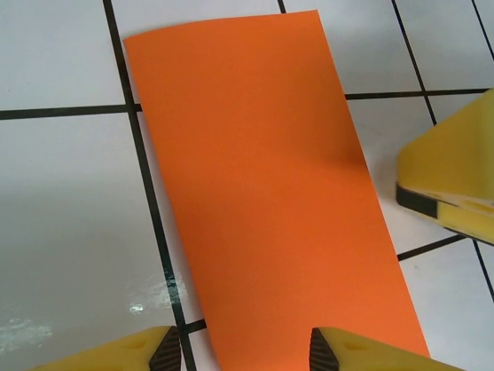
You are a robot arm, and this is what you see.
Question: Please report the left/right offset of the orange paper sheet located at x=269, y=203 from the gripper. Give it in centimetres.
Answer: right 1.2 centimetres

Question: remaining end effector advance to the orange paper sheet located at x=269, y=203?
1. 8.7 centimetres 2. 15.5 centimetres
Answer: 1

